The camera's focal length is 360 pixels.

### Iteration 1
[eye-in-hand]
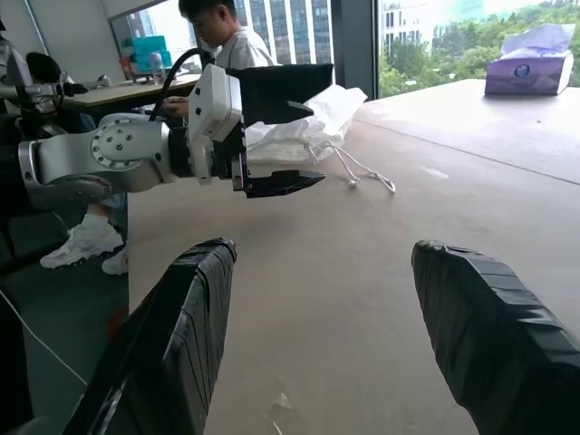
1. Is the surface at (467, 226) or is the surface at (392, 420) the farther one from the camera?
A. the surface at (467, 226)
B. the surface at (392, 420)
A
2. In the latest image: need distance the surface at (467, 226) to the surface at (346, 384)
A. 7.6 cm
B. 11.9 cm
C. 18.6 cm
C
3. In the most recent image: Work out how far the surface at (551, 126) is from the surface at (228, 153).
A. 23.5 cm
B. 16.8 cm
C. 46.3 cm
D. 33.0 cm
C

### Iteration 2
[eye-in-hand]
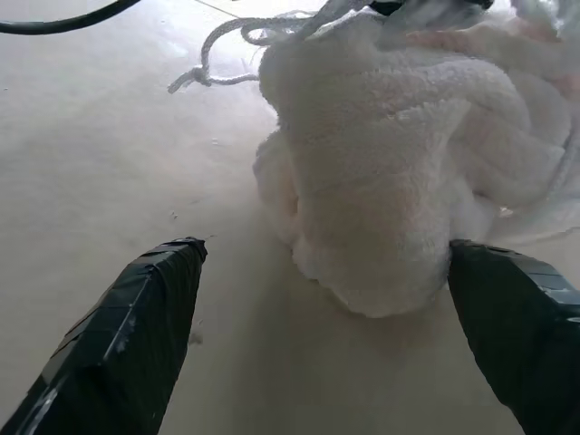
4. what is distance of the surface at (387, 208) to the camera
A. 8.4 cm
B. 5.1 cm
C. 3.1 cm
A
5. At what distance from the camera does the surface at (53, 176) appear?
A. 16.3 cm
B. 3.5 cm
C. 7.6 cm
A
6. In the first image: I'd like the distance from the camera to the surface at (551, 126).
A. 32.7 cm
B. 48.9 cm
B
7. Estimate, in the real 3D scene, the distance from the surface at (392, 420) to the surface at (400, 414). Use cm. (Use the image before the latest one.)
0.5 cm
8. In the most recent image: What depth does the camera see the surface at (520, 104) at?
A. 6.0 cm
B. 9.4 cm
B
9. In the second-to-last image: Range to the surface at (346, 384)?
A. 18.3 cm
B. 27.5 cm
A
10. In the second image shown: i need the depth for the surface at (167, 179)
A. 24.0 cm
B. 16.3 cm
B
